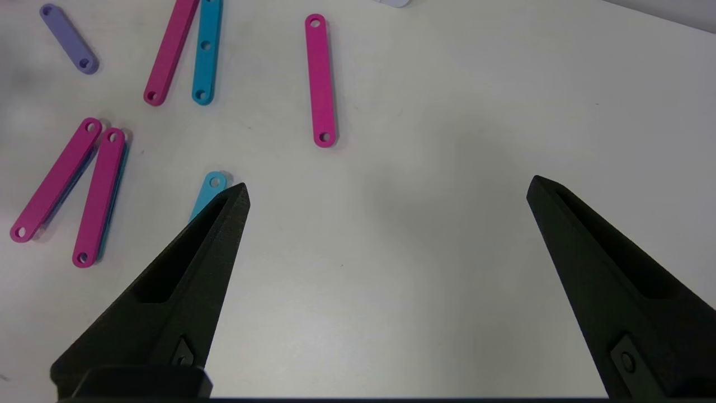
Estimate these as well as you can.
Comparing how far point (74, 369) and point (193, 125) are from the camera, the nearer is point (74, 369).
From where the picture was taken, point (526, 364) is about 30.3 centimetres away.
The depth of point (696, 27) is 34.7 centimetres.
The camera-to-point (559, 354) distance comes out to 30.3 centimetres.
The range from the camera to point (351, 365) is 30.7 centimetres.
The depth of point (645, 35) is 34.6 centimetres.
